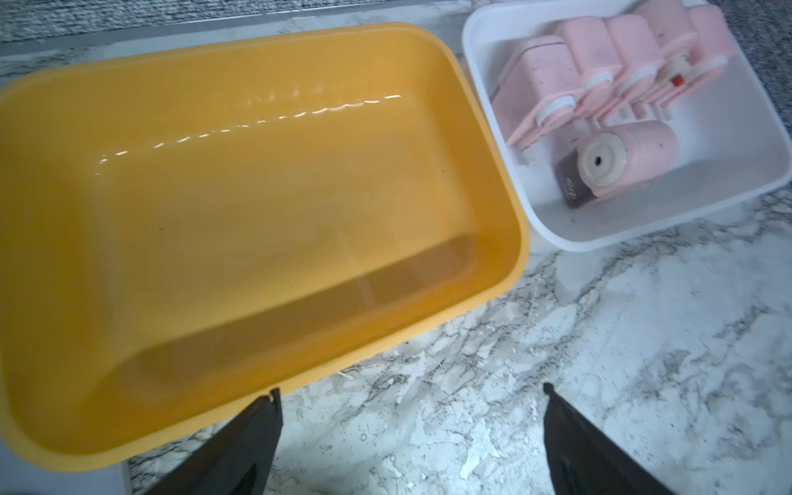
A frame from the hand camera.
Q1. Describe the move, relative to the hand, that would put the fingertips at the yellow plastic tub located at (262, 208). (in cm)
A1. left: 13.4; up: 0.4; forward: 18.7

